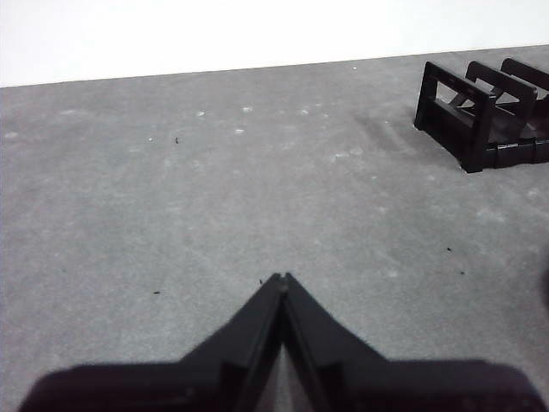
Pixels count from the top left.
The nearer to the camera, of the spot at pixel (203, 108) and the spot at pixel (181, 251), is the spot at pixel (181, 251).
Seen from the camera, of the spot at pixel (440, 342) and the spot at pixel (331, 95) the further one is the spot at pixel (331, 95).
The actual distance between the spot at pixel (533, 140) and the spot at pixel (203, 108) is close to 41cm.
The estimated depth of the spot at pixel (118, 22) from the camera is 65cm.
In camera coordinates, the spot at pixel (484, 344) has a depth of 23cm.
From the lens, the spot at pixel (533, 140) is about 39cm away.
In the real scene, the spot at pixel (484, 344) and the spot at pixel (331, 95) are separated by 43cm, point to point.
